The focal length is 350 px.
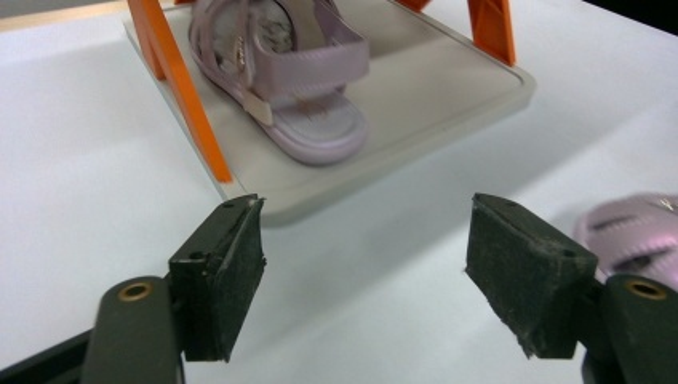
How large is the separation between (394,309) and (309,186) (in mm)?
73

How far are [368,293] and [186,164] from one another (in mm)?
126

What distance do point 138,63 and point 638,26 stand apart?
19.10 inches

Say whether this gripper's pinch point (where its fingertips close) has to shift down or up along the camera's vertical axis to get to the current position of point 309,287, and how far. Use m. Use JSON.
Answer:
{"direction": "down", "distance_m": 0.036}

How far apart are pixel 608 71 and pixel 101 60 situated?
0.42 metres

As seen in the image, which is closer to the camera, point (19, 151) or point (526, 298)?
point (526, 298)

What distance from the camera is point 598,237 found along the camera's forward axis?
14.6 cm

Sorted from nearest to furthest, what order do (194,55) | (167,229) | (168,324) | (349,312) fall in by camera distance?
(168,324) < (349,312) < (167,229) < (194,55)

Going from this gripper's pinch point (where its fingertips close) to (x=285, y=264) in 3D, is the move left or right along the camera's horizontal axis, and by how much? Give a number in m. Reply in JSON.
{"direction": "left", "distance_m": 0.035}

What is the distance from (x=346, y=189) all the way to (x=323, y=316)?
0.07m

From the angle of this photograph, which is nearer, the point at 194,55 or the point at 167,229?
the point at 167,229

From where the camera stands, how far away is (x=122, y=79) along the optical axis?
0.25 m

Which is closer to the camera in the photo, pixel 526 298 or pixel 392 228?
pixel 526 298

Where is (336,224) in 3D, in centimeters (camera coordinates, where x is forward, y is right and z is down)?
(17.8, 0.0, 1.7)

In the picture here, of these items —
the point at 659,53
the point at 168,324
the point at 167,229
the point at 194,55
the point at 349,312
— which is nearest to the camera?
the point at 168,324

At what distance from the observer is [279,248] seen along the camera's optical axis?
0.17 m

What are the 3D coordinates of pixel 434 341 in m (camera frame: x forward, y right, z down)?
(0.144, 0.040, 0.063)

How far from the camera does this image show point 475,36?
0.28 metres

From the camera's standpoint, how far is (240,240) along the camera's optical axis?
7.8 centimetres

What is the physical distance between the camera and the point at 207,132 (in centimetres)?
16.7

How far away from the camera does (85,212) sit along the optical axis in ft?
0.57

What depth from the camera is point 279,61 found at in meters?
0.15

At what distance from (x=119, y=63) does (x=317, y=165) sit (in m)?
0.19

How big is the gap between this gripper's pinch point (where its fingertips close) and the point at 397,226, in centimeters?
7.1

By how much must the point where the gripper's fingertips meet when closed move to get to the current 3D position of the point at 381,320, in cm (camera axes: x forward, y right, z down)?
(3.5, 0.8, 4.9)

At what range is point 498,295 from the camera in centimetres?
8.4

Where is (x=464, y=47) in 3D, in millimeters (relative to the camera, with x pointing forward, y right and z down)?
(291, 107, -122)
